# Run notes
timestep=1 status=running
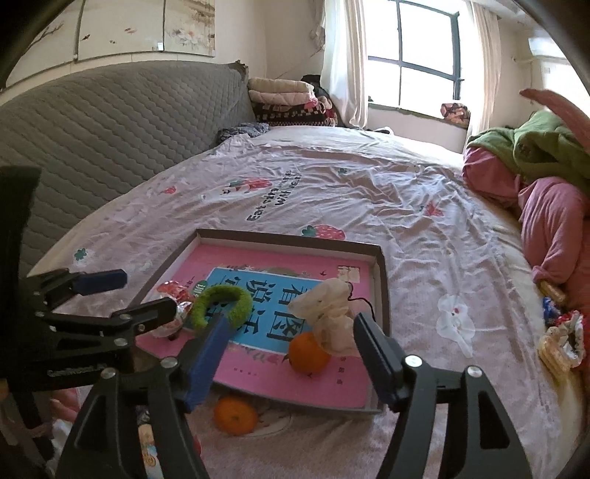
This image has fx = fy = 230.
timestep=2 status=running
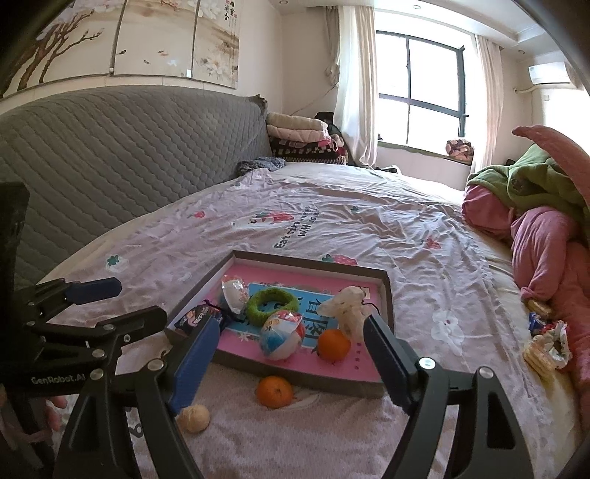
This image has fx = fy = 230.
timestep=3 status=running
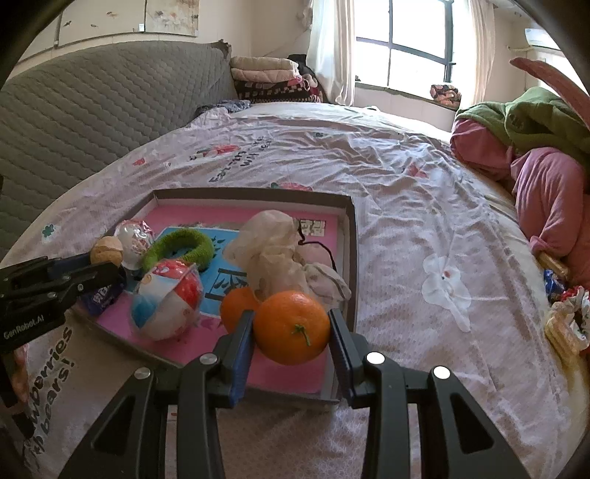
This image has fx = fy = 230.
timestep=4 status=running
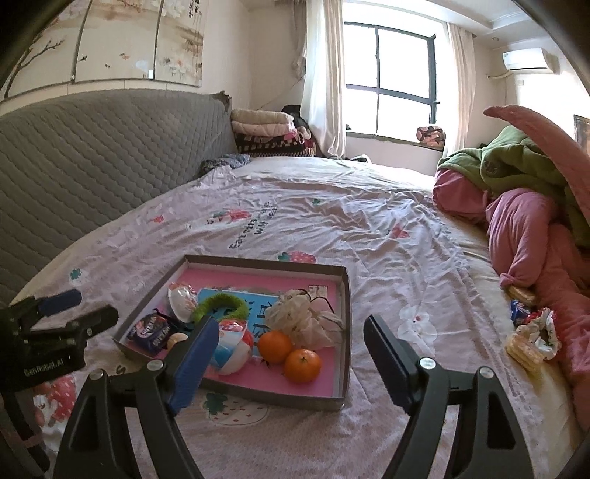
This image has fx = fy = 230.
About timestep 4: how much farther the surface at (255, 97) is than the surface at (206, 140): 97.9 centimetres
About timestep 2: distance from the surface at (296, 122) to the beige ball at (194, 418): 197.1 centimetres
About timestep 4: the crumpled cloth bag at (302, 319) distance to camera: 24.6 centimetres
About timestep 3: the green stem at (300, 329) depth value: 9.8 centimetres
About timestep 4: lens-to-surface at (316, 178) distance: 102.9 centimetres
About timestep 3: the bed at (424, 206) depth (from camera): 30.4 centimetres
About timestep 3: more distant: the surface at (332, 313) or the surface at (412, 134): the surface at (412, 134)
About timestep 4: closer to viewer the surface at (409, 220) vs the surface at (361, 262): the surface at (361, 262)
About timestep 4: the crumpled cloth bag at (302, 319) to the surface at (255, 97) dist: 288.4 centimetres
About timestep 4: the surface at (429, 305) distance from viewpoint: 32.1 centimetres
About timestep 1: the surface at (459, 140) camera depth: 191.3 centimetres
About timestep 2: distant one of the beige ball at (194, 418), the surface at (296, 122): the surface at (296, 122)
